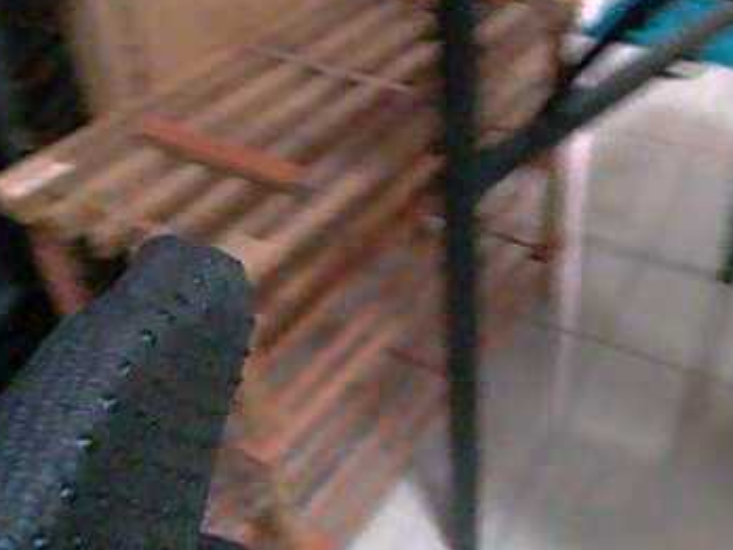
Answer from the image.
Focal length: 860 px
Which is closest to the camera between the point at column 700, row 395 and the point at column 199, row 135?
A. the point at column 700, row 395 B. the point at column 199, row 135
B
With the point at column 188, row 452 as zero, what's the depth of the point at column 62, row 169?
A. 0.85 m B. 0.43 m C. 1.20 m D. 0.60 m
D
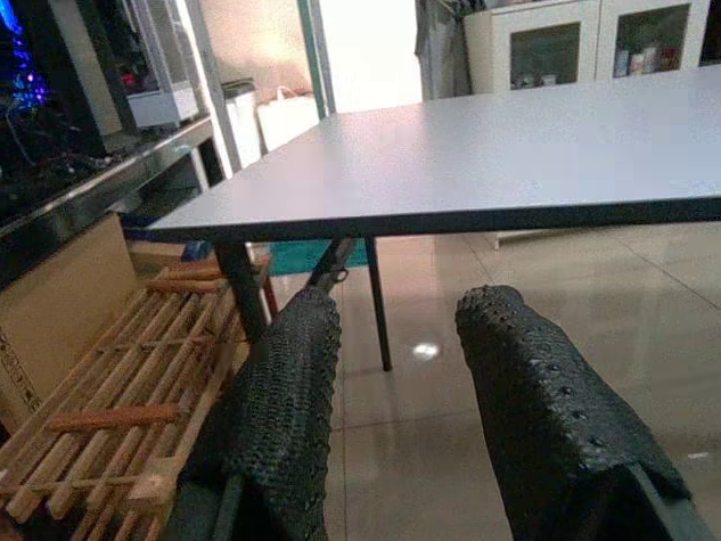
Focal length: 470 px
Which is closest to the camera between the point at column 97, row 436 and the point at column 223, row 326?
A. the point at column 223, row 326 B. the point at column 97, row 436
B
With the point at column 448, row 229 as zero, what's the depth of the point at column 98, row 216?
A. 0.46 m B. 0.22 m C. 0.99 m
A
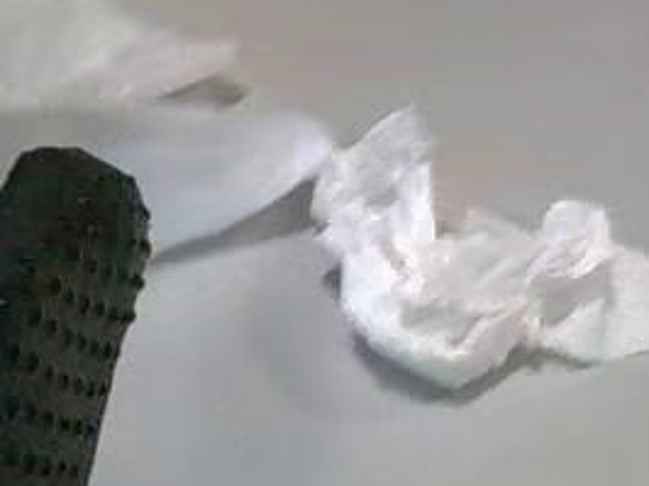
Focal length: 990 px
Which is closest to the camera between the point at column 374, row 181 and the point at column 455, row 369?
A. the point at column 374, row 181 B. the point at column 455, row 369
B
With the point at column 281, row 199 as zero, what's the depth of the point at column 406, row 64?
A. 0.14 m B. 0.07 m
B
